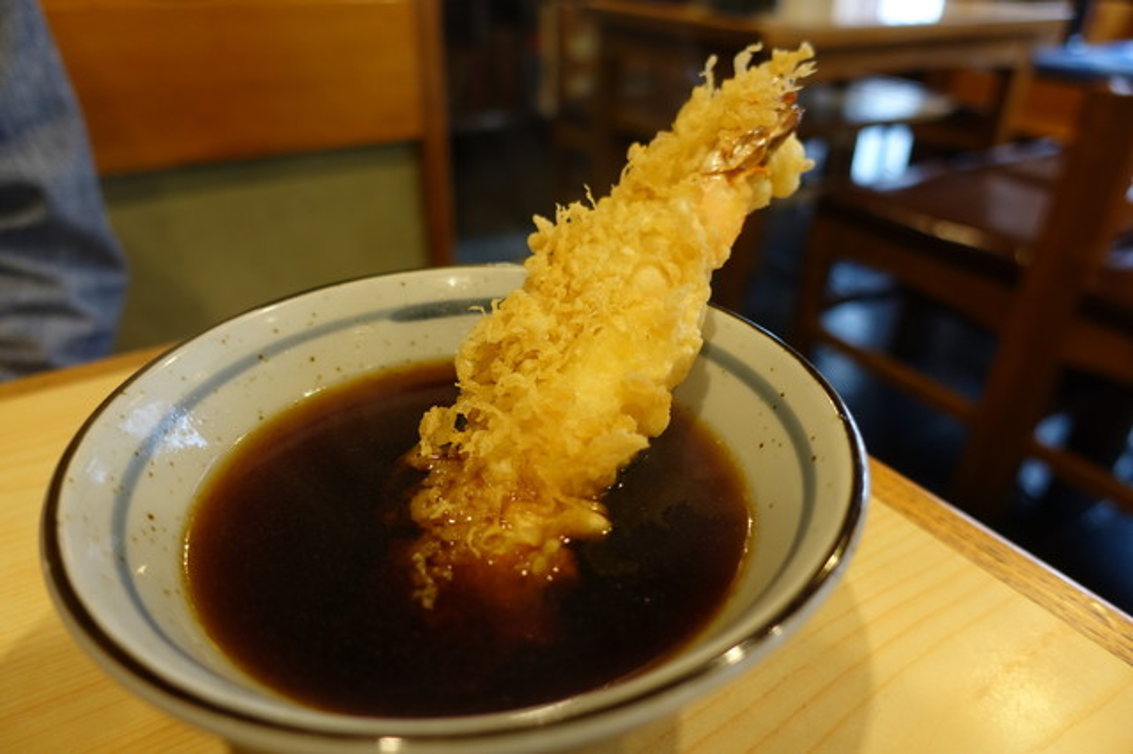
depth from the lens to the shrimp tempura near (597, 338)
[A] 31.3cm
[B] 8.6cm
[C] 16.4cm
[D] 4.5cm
[C]
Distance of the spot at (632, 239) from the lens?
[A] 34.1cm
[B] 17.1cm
[B]
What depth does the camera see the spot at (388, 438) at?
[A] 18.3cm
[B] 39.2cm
[A]
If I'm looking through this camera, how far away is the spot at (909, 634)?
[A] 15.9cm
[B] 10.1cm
[A]
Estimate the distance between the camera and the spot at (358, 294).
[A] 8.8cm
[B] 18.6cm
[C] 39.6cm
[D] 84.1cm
[B]
